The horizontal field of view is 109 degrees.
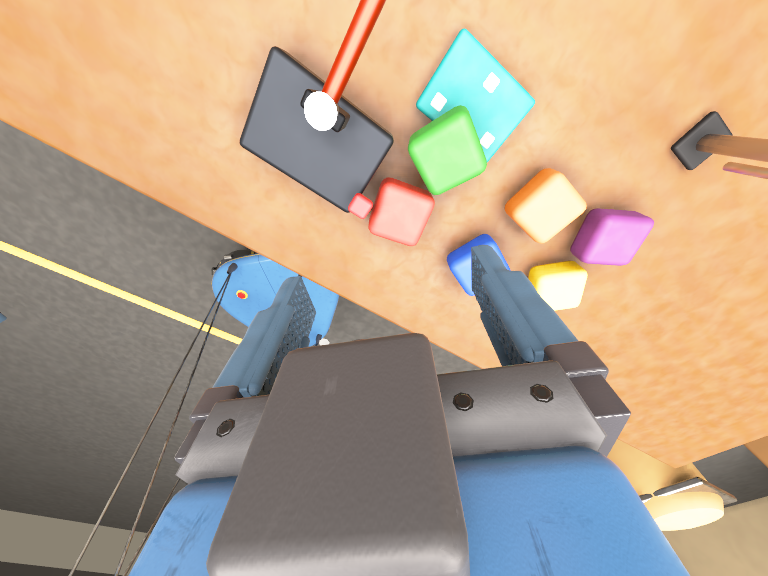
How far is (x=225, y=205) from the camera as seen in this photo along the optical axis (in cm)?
47.4

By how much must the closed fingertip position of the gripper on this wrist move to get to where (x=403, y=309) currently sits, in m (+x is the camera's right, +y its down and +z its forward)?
(0.041, 0.051, 0.447)

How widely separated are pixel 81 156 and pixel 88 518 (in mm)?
5600

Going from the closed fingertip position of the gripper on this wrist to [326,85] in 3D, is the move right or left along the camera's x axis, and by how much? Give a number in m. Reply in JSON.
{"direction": "left", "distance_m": 0.063}

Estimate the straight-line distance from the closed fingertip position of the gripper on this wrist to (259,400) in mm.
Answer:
97

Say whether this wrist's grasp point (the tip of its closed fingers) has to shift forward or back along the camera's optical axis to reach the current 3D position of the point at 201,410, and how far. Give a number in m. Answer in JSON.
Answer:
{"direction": "back", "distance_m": 0.071}

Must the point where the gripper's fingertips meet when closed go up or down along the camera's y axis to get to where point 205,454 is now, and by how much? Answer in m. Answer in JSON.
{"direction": "down", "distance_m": 0.044}

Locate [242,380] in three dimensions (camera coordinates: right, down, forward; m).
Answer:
(-0.051, 0.033, 0.097)

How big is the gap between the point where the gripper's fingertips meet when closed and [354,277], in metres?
0.405

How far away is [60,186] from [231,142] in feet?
4.757

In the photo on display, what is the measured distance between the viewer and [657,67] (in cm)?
37.0

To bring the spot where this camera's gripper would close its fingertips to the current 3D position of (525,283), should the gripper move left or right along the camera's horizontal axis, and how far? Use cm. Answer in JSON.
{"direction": "right", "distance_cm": 5.5}

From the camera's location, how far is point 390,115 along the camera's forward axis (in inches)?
15.75

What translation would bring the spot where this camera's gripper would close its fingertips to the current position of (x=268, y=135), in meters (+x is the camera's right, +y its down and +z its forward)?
(-0.159, -0.204, 0.212)

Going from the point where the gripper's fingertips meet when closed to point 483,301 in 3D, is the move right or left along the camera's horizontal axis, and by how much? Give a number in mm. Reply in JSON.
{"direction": "right", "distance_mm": 47}

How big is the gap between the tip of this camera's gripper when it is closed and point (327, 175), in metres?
0.302

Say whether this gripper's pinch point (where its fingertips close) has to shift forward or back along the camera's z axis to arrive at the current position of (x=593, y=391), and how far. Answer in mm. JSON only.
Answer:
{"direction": "back", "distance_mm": 87}

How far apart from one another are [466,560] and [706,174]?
700 millimetres

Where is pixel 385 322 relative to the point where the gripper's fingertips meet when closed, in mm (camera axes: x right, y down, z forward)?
(7, 213, 1501)

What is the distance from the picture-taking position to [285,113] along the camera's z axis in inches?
14.03
